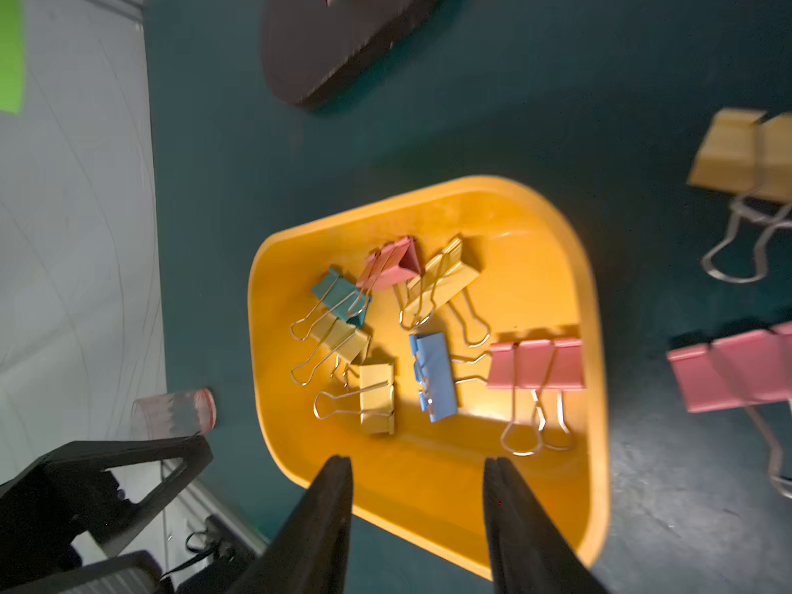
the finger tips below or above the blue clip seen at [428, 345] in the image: Below
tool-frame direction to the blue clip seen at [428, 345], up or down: Down
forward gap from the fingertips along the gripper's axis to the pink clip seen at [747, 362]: 1.9 inches
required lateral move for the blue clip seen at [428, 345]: Right
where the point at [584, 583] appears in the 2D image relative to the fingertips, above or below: Below
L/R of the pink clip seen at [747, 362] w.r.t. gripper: Right
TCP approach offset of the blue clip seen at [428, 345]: 4.8 inches
